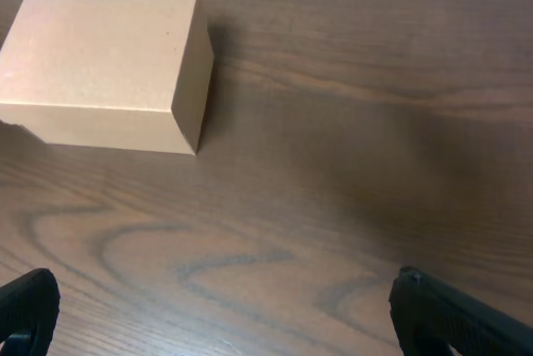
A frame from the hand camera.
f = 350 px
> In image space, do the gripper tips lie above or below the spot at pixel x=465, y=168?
The gripper tips appear below the spot at pixel x=465, y=168 in the camera image.
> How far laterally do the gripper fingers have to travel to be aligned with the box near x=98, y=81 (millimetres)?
Maybe 111 mm left.
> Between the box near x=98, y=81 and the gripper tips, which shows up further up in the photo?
In the photo, the box near x=98, y=81 appears further up.
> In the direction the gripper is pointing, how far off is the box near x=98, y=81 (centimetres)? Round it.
24 cm or so.
